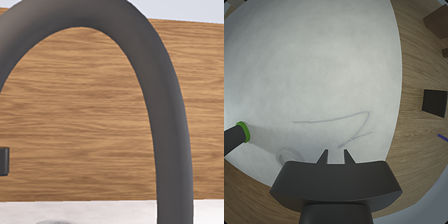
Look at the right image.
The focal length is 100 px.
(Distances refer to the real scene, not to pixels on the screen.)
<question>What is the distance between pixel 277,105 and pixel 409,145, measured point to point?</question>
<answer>It comes to 170.2 centimetres.</answer>
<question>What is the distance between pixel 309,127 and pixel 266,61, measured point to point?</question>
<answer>It comes to 24.2 centimetres.</answer>
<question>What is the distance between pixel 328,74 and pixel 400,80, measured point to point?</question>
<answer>It comes to 20.1 centimetres.</answer>
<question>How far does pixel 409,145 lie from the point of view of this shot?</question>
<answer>115.9 centimetres from the camera.</answer>
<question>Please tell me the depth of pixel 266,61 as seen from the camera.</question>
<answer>Roughly 21.2 centimetres.</answer>
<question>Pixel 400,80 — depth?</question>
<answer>Estimated at 22.1 centimetres.</answer>
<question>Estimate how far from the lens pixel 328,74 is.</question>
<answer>The depth is 22.3 centimetres.</answer>
